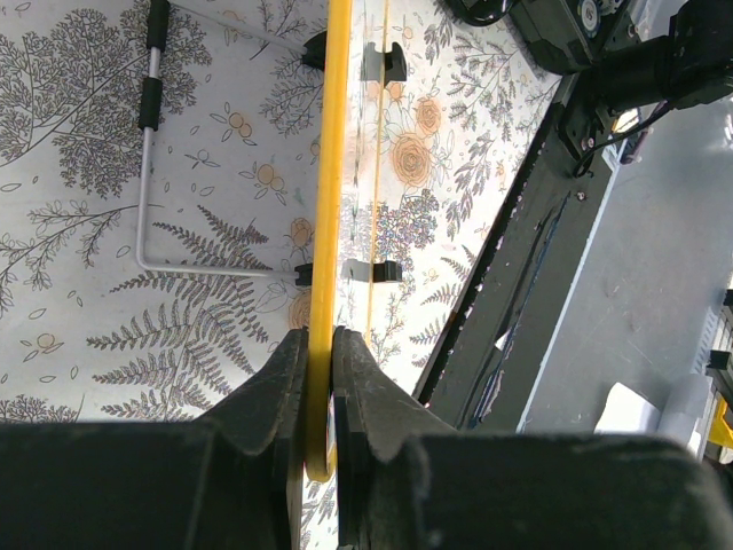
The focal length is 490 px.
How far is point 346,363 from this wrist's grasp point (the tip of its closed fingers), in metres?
0.036

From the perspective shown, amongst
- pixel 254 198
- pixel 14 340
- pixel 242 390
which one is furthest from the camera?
pixel 254 198

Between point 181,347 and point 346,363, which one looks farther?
point 181,347

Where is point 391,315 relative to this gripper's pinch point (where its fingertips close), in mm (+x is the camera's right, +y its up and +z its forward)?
(30, -11, 230)

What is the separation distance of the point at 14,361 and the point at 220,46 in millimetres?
208

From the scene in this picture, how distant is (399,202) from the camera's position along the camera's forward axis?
1.253ft

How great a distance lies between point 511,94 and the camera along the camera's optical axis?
1.530ft

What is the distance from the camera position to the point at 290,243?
0.322 metres

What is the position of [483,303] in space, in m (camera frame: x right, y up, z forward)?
(0.103, -0.025, 0.446)

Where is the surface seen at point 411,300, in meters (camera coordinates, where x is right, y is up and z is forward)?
(0.035, -0.020, 0.391)

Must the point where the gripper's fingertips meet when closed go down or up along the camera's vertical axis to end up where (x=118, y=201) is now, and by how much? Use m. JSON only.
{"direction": "up", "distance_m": 0.060}

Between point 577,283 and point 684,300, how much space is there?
28.4 cm

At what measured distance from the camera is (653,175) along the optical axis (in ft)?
2.127

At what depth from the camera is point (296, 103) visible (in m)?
0.323

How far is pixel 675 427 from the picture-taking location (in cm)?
63.2

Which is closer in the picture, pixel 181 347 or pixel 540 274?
pixel 181 347

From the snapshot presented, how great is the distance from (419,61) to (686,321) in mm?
575

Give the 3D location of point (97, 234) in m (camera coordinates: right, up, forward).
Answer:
(-0.142, 0.022, 0.250)

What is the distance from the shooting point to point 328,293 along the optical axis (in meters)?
0.124

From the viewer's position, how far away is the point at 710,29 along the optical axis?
17.29 inches

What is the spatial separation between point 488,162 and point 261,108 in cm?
22.3

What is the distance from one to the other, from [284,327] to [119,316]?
103mm

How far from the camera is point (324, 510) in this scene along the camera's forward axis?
34.3 cm

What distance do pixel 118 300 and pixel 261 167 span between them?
0.387 feet

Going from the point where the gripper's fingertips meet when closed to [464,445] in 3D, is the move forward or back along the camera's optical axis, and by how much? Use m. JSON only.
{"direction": "back", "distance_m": 0.114}

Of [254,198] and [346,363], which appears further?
[254,198]

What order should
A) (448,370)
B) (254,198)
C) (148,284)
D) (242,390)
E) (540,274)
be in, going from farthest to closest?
(540,274) > (448,370) > (254,198) > (148,284) > (242,390)
